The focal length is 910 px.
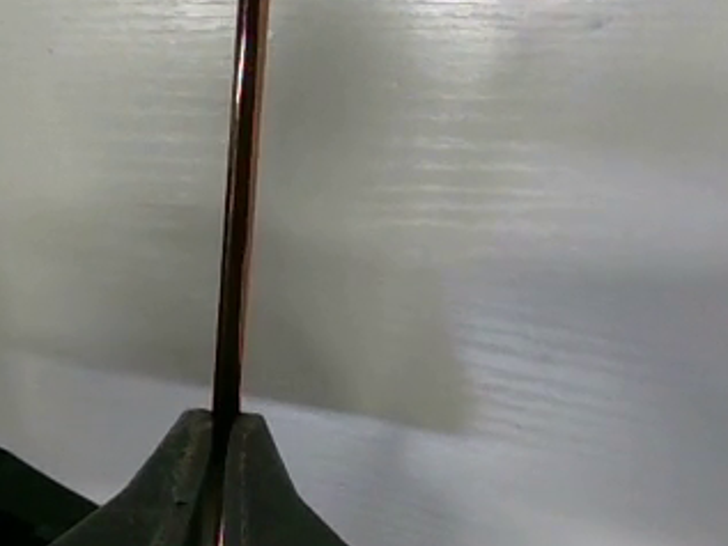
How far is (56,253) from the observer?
0.827ft

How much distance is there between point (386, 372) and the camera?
0.748 feet

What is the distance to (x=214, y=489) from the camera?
0.109 metres

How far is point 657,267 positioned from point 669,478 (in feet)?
0.165

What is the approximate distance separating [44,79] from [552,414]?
156mm

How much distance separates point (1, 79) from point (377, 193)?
0.111 meters

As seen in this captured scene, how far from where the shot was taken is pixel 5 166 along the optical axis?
0.249m

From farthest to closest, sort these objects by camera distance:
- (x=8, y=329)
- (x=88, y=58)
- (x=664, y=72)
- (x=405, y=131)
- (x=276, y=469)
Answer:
(x=8, y=329), (x=88, y=58), (x=405, y=131), (x=664, y=72), (x=276, y=469)

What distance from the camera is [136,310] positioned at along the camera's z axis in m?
0.248

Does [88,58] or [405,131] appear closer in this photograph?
[405,131]

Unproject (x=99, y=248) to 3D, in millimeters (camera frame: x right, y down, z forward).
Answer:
(-74, -7, 246)

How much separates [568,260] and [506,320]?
20mm

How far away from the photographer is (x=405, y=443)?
9.15 inches

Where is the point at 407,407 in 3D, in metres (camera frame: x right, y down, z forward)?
(0.011, 0.034, 0.229)

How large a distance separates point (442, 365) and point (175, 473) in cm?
12.1

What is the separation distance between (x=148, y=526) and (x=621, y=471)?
0.490 ft

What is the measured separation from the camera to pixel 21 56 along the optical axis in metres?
0.236

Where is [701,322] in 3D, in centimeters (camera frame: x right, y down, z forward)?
(7.1, 1.1, 19.9)

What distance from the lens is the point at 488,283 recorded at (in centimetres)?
21.2

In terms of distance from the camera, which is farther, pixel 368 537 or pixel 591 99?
pixel 368 537

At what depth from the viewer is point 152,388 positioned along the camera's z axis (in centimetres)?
25.5

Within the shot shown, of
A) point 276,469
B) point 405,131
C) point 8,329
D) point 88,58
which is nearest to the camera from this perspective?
point 276,469

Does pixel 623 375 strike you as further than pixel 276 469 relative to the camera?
Yes
